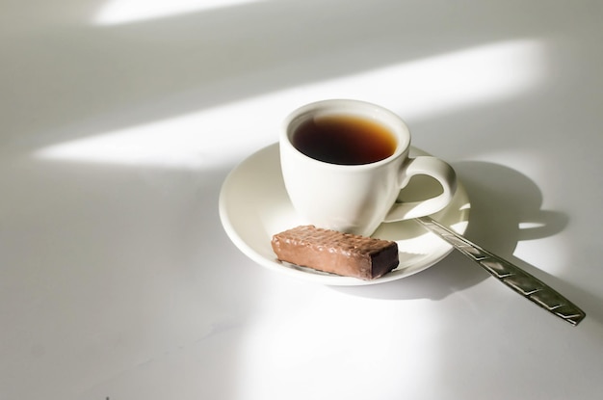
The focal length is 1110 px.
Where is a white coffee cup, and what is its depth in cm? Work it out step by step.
Location: (353, 174)
Edges: (279, 142), (451, 200)
Span in the image = sqrt((451 - 279)^2 + (200 - 142)^2) = 182 px
Real span: about 10.6 cm
Depth = focal length * real span / span in the image = 1110 * 10.6 / 182 = 64.6 cm
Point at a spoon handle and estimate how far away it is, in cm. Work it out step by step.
Location: (509, 275)
Edges: (420, 217), (582, 319)
Span in the image = sqrt((582 - 420)^2 + (319 - 217)^2) = 191 px
Real span: about 10.5 cm
Depth = focal length * real span / span in the image = 1110 * 10.5 / 191 = 61.0 cm
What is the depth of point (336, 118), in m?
0.68
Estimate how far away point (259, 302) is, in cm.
64.4
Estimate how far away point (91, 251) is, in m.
0.68
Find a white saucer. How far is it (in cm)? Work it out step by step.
Location: (275, 215)
Edges: (220, 205), (462, 232)
Span in the image = sqrt((462 - 220)^2 + (232 - 205)^2) = 244 px
Real span: about 14.8 cm
Depth = focal length * real span / span in the image = 1110 * 14.8 / 244 = 67.3 cm
